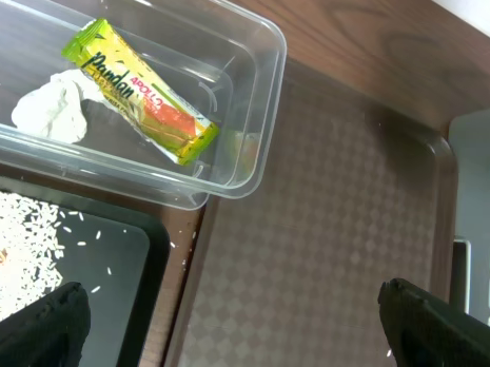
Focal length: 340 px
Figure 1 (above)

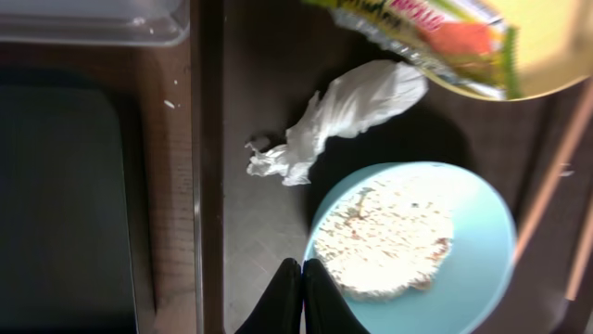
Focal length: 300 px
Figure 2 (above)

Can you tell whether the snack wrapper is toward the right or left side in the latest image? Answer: right
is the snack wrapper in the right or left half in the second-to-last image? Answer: left
